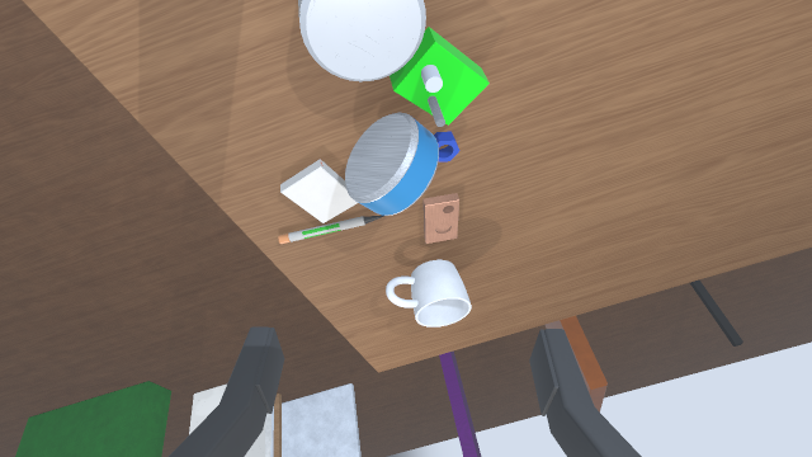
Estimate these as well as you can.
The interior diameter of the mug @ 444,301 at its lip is 6.7 centimeters.
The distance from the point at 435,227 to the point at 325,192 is 14.1 centimeters.
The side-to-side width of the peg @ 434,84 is 1.3 centimeters.
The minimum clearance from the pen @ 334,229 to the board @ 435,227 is 4.4 centimeters.
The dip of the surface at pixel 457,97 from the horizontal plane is 0°.
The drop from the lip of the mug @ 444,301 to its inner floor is 5.8 centimeters.
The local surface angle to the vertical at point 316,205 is 90°.
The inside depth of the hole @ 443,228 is 0.3 centimeters.
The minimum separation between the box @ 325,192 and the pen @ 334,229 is 1.2 centimeters.
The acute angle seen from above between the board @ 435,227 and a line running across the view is 87°.
